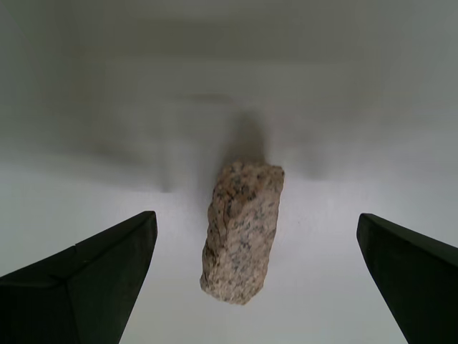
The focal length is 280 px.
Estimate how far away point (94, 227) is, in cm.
12.6
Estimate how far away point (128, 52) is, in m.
0.103
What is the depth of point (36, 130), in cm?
10.9
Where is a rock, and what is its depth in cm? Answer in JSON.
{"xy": [244, 207], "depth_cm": 8.4}
